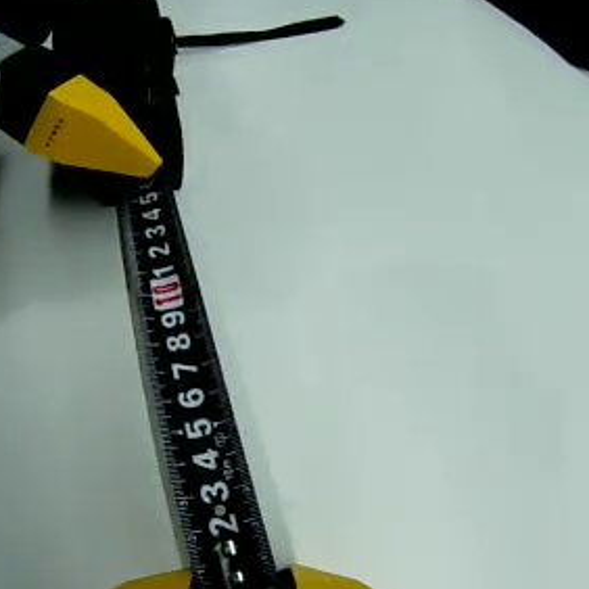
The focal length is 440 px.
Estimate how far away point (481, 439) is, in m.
0.14
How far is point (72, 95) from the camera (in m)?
0.13
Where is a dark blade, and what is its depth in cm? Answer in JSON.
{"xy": [193, 412], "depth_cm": 12.6}
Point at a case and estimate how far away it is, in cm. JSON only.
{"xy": [118, 55], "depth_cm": 15.1}
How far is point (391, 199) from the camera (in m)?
0.18
